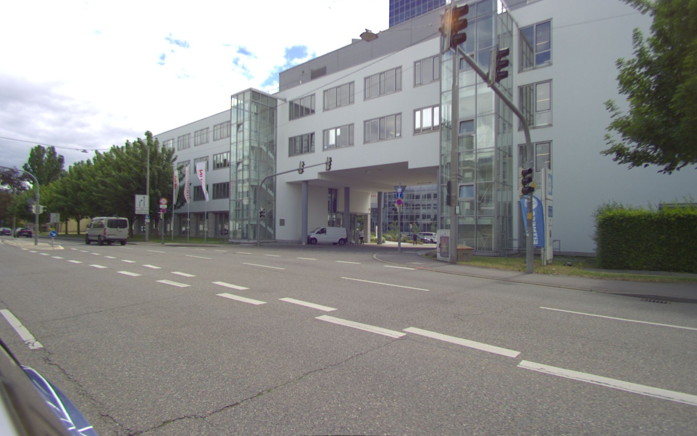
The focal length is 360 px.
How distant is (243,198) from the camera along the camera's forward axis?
3482 cm

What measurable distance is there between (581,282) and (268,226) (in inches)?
1179

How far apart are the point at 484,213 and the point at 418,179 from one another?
19290mm

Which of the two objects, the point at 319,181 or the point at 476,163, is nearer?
the point at 476,163

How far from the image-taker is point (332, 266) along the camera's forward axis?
39.9 ft

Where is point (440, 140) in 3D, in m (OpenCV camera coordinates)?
(5.91, -4.48, 21.84)

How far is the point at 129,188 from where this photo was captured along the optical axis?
3886cm

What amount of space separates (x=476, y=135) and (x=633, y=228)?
395 inches

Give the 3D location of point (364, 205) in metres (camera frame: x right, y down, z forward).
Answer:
(2.78, -1.49, 47.57)

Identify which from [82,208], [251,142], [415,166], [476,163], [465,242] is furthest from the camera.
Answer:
[82,208]

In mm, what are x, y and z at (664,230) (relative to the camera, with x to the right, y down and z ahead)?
(11668, 489, 13138)

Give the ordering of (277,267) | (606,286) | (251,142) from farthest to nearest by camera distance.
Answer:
(251,142), (277,267), (606,286)

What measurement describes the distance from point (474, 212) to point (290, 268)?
566 inches

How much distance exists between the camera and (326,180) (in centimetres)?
3781

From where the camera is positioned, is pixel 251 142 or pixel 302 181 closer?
pixel 251 142

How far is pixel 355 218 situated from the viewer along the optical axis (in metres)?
46.8

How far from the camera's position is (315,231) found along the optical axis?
37314 mm

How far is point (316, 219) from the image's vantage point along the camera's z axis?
40.9 meters

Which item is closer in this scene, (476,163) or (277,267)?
(277,267)

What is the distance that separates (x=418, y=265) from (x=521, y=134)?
49.1ft

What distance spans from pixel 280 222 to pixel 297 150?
7.91m

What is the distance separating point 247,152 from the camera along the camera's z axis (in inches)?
1640

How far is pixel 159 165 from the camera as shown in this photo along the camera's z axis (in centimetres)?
4045
